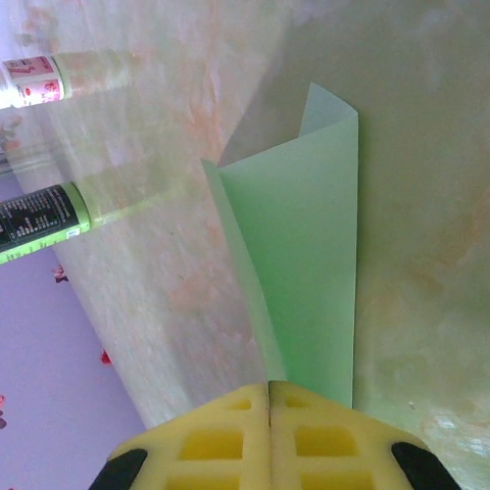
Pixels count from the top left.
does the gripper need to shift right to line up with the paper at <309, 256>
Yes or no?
yes
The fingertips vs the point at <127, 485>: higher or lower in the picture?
higher
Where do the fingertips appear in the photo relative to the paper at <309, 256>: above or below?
below
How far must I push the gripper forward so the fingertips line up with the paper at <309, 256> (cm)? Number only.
4.1
